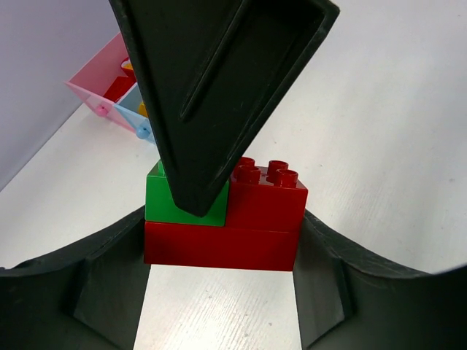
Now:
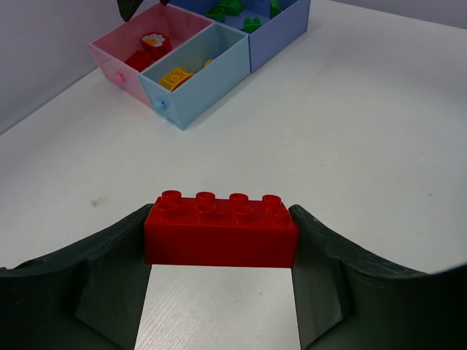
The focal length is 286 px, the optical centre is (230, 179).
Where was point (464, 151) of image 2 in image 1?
out of view
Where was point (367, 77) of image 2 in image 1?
[359, 57]
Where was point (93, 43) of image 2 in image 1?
[70, 81]
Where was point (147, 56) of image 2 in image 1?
[128, 80]
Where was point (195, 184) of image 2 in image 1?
hidden
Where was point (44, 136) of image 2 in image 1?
[41, 182]
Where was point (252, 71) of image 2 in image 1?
hidden
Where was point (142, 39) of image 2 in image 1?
[121, 65]
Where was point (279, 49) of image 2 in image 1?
hidden
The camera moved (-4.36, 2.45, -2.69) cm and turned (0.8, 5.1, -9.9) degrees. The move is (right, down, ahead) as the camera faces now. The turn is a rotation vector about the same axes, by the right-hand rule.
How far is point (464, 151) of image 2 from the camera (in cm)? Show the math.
In image 1: out of view, so can't triangulate
Estimated depth ≈ 36.3 cm
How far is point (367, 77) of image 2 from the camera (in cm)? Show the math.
In image 1: (359, 57)
Lens distortion: small
With the camera's turn undone = (359, 57) rotated by (-0.8, -5.1, 9.9) degrees = (347, 87)
Disparity in x = 347 - 367 = -20 px
Pixels from centre = 347 - 230 = 117 px
Depth = (focal length * move right - pixels from centre * move ahead) / disparity = (286 * (-4.36) - 117 * (-2.69)) / (-20) = (-1246.96 - (-314.73)) / (-20) = -932.23 / (-20) = 46.6 cm
